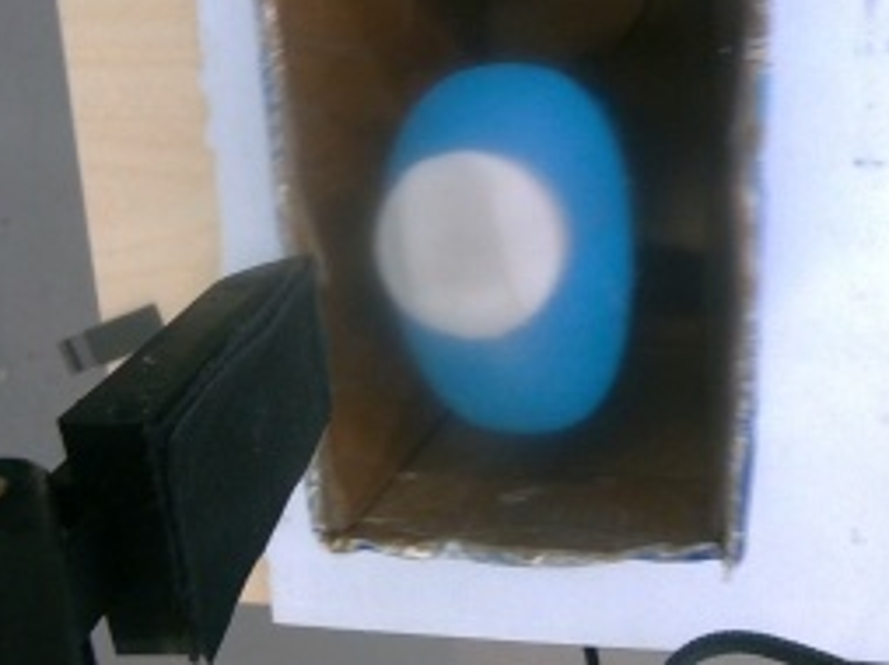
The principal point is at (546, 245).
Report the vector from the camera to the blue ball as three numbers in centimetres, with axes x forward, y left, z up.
(13.0, 0.7, 0.5)
